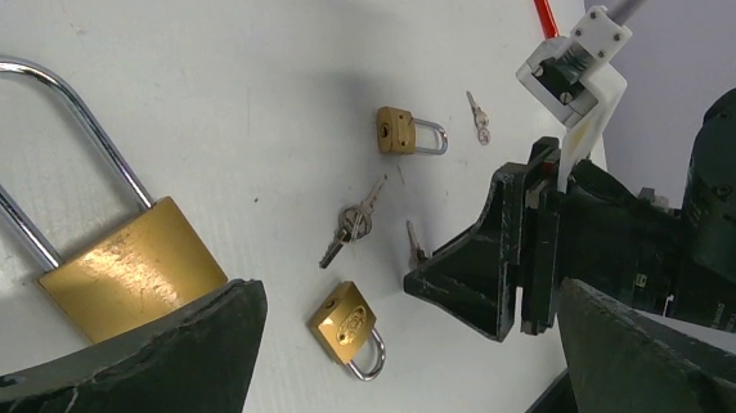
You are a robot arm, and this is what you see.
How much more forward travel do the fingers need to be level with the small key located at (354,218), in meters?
0.118m in the pointing direction.
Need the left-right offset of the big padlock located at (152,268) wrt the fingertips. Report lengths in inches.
Just about 3.9in to the left.
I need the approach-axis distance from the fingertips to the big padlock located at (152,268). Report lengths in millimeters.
30mm ahead.
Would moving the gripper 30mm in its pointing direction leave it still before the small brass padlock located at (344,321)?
yes
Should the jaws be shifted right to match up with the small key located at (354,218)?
no
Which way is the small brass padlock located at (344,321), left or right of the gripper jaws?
For the small brass padlock located at (344,321), it's left.
